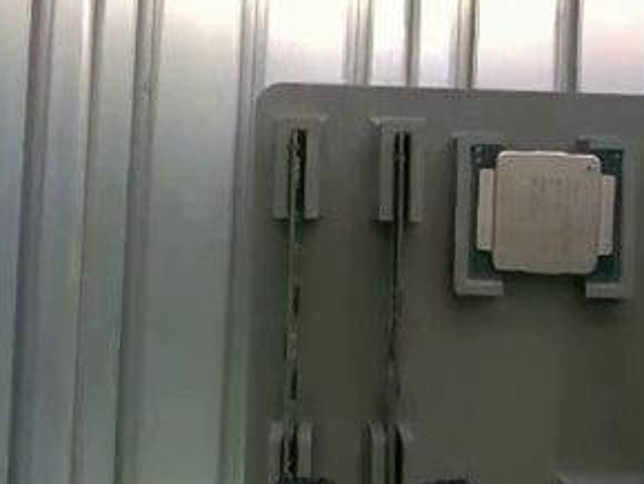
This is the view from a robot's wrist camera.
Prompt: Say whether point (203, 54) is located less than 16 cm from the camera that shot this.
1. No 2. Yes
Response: 1

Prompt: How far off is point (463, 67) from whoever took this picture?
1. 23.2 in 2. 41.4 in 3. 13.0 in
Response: 3

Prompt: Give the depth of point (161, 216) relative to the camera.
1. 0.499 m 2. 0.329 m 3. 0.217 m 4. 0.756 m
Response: 2

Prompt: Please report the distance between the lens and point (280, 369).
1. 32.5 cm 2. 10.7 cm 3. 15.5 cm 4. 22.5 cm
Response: 1

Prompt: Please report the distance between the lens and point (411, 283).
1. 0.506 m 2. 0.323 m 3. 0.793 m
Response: 2

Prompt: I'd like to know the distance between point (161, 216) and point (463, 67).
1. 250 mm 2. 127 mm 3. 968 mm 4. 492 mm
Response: 2

